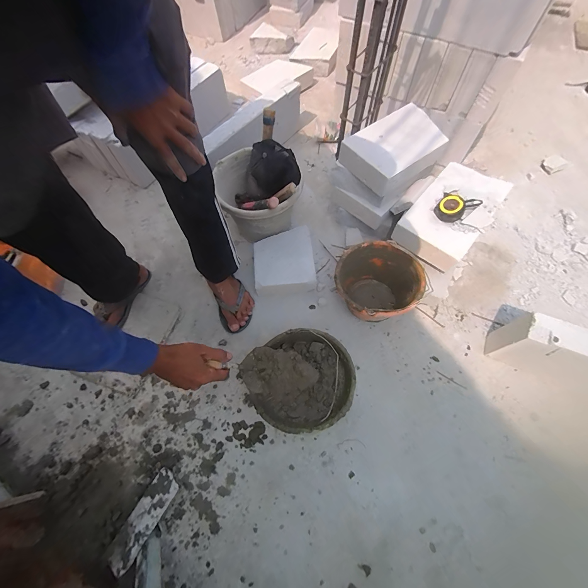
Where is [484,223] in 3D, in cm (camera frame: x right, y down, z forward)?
(54.7, -20.1, 81.1)

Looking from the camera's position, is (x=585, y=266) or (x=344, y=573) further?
(x=585, y=266)

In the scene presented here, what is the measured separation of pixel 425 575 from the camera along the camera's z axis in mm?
636

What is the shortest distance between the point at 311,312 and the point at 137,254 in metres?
0.680

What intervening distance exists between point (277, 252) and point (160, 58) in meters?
0.568

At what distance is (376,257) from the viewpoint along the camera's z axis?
2.978ft

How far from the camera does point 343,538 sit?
0.674 metres

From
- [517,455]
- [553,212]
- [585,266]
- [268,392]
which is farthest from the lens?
[553,212]

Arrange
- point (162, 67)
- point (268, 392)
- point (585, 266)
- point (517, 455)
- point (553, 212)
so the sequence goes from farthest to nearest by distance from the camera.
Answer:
point (553, 212) > point (585, 266) > point (517, 455) > point (268, 392) > point (162, 67)

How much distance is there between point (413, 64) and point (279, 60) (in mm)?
767

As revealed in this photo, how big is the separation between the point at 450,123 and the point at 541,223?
50.5 cm

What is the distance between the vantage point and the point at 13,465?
750 mm

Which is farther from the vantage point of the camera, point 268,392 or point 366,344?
point 366,344

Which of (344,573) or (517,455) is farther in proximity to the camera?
(517,455)

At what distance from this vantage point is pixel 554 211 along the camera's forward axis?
105.6 centimetres

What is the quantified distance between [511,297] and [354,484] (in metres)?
0.771

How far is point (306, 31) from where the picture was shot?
166.8cm

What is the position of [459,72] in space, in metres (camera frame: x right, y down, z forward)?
(0.540, -0.723, 0.920)

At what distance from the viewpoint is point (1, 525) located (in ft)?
1.934

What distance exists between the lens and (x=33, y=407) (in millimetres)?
828

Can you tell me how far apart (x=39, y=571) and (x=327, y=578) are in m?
0.595

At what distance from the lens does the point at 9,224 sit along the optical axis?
0.457m

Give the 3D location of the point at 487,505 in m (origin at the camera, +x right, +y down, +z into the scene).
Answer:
(0.469, 0.514, 0.684)
